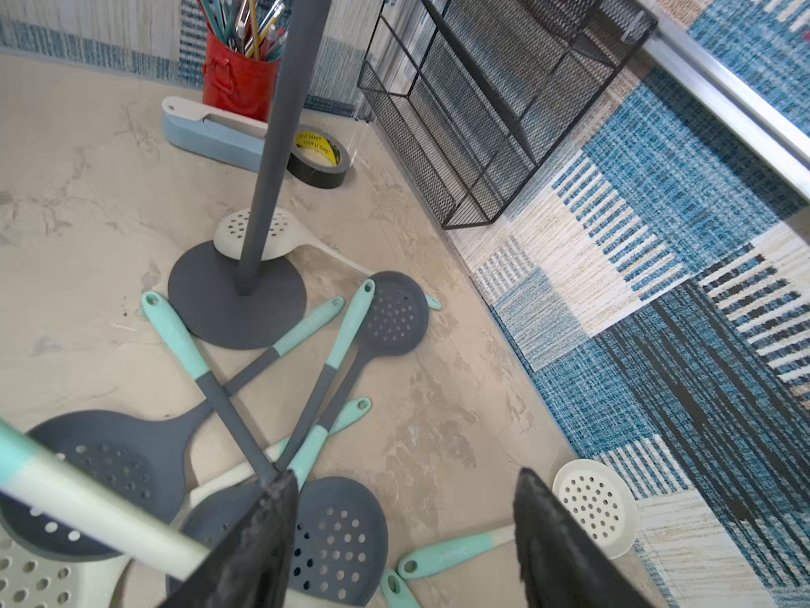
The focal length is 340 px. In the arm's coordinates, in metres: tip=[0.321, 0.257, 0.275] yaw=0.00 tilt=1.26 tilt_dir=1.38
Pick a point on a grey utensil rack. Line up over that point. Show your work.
Grey utensil rack: at (269, 158)
Where the gripper would land: (241, 584)
Offset right in the image ≈ -0.084 m, after correcting for the viewing angle (in raw pixels, the point is right of the landing spot)
Offset up in the image ≈ 0.223 m
Image right, in the arm's axes = (cos(yaw), sin(yaw)) = (cos(0.00), sin(0.00)) = (1.000, 0.000)
Image up, in the arm's axes = (-sin(yaw), cos(yaw)) = (0.000, 1.000)
Move = offset right * image right + offset up * image up = -0.084 * (1.000, 0.000) + 0.223 * (0.000, 1.000) = (-0.084, 0.223) m
Goal = tip + move = (0.321, 0.257) + (-0.084, 0.223) = (0.237, 0.480) m
Length of the move = sqrt((-0.084)^2 + 0.223^2) = 0.238 m
Already lined up (within 0.02 m)? 0.238 >= 0.02, so no
